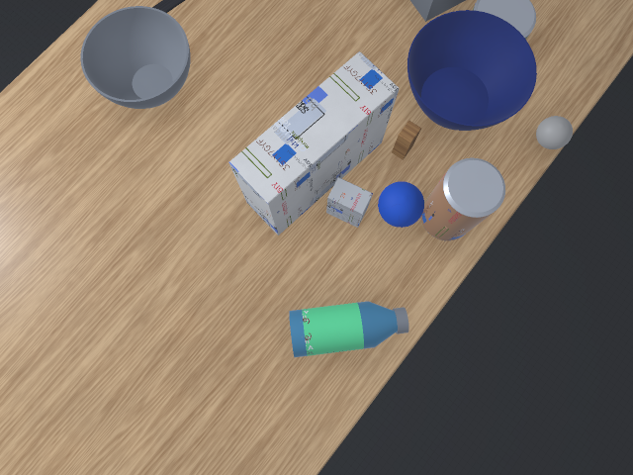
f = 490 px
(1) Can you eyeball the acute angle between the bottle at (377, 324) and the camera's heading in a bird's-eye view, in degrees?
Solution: 82
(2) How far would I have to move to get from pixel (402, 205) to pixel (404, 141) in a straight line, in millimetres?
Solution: 84
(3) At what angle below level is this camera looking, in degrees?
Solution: 77
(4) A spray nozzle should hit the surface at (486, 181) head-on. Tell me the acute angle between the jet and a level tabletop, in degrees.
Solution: 90
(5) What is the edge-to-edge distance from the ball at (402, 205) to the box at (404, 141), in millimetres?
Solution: 42
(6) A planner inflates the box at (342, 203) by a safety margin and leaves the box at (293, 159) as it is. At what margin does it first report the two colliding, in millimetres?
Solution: 10
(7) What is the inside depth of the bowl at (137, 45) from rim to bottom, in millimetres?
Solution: 68
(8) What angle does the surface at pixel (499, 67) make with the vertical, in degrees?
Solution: 26
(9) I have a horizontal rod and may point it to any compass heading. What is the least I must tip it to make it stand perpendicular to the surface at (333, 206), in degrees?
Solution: 0
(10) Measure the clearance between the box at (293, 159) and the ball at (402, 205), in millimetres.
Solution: 52
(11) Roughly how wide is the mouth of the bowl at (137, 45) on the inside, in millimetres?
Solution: 128
